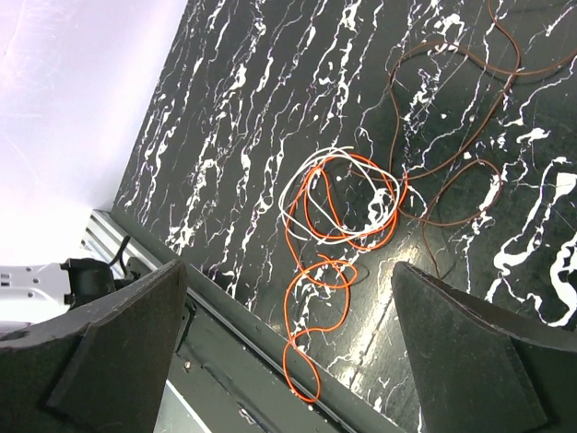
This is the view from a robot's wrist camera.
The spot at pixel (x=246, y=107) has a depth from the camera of 21.0 in.
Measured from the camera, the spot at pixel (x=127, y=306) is 3.8 in away.
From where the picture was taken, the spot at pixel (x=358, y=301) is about 14.7 in away.
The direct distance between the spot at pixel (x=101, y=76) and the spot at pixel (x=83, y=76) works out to 1.3 in.
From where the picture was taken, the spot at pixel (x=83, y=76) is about 26.4 in away.
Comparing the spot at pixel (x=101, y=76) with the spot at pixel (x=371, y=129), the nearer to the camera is the spot at pixel (x=371, y=129).
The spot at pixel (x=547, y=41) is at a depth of 12.2 in.
